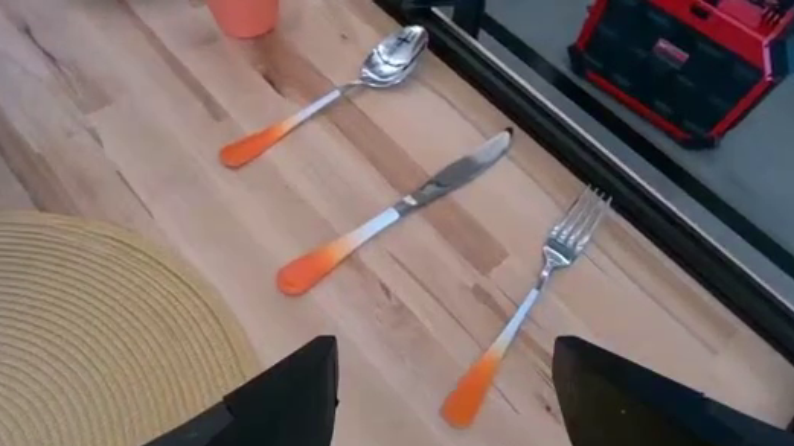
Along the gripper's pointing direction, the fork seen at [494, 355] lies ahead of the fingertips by 8 inches.
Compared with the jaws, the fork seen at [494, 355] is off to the right.
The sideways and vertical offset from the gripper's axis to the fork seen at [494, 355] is 2 inches right and 4 inches down.
